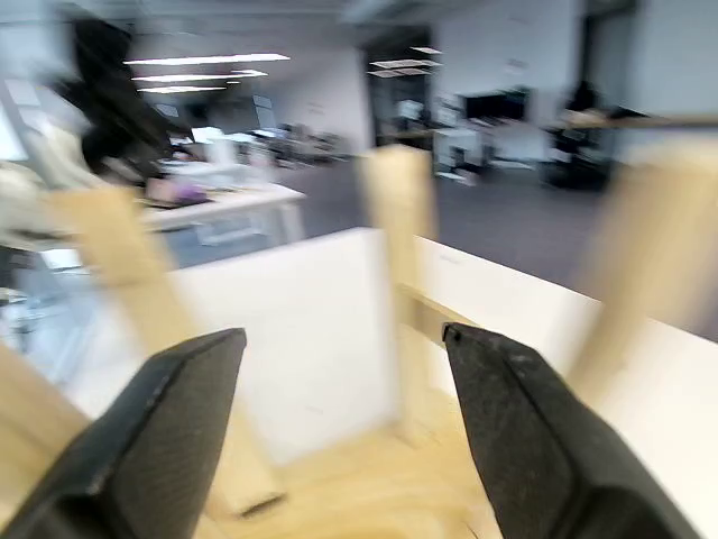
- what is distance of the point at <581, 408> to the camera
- 2.3 in
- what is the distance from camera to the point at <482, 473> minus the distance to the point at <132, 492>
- 0.9 in
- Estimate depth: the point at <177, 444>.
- 2.6 in
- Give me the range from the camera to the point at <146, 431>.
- 2.2 in
